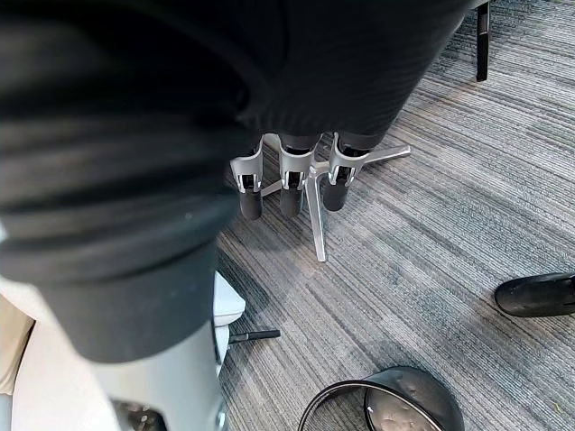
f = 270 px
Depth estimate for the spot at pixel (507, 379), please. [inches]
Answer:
18.8 inches
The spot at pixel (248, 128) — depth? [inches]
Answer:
2.4 inches
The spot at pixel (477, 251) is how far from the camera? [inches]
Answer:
21.7 inches
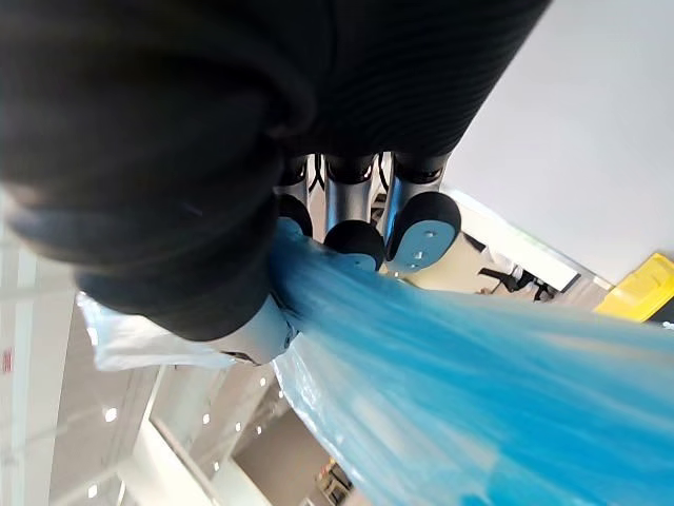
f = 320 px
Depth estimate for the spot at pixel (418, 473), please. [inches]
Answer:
3.5 inches
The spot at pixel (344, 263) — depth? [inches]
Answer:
4.0 inches
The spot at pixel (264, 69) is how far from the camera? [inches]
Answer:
2.0 inches
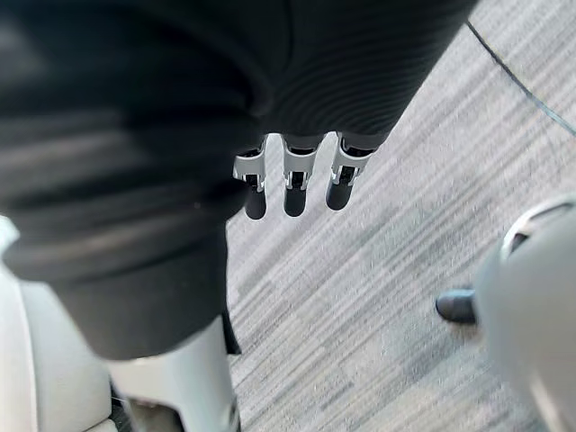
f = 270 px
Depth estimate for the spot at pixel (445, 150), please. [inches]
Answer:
21.1 inches
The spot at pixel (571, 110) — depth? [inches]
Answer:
17.8 inches
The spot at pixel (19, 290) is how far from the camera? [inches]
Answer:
23.2 inches
